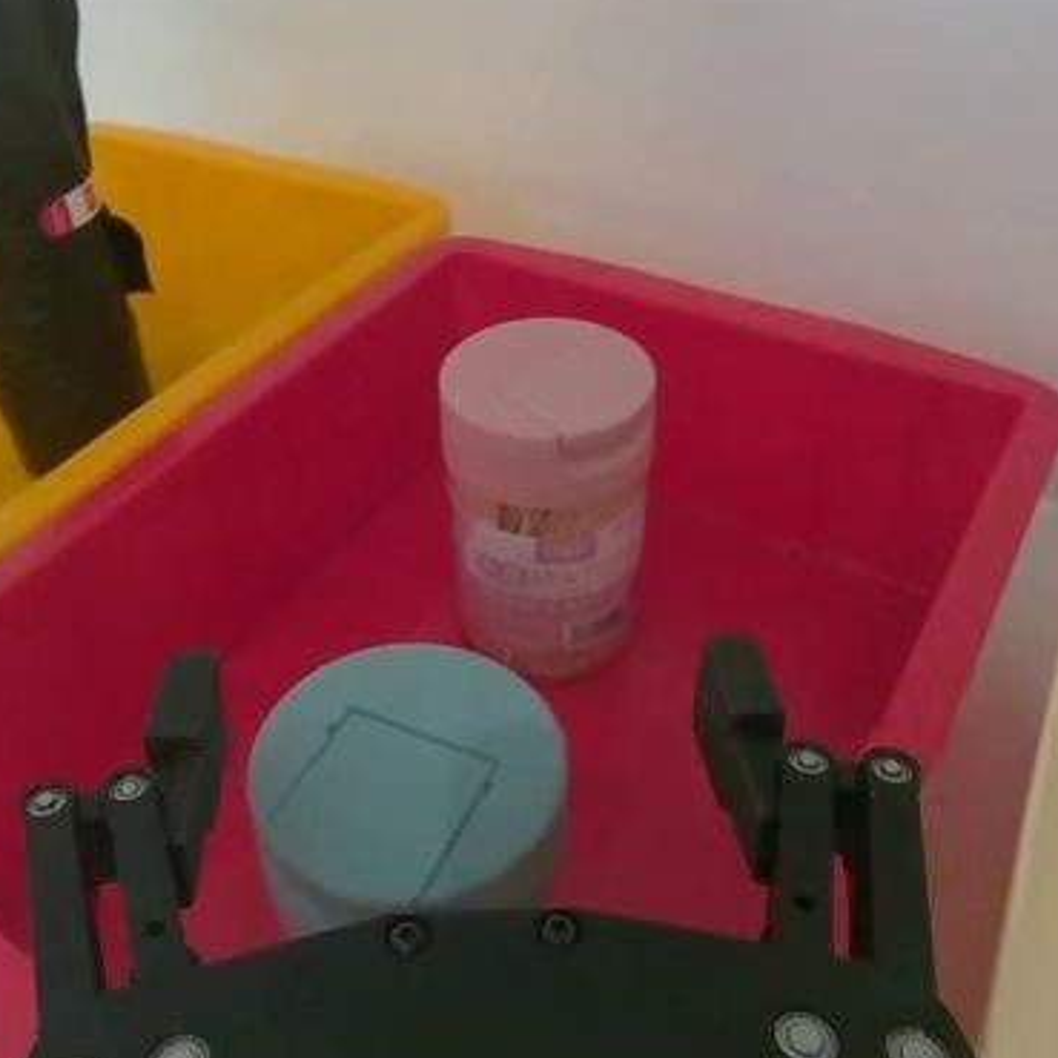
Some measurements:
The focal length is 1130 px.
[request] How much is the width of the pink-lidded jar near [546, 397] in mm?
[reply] 45
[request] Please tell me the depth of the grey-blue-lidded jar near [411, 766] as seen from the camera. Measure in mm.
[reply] 170
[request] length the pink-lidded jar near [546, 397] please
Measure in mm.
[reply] 87
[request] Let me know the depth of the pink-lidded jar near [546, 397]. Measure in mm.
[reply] 248
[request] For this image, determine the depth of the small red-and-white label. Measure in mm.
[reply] 311
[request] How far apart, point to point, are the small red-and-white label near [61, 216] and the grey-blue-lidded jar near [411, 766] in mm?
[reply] 204
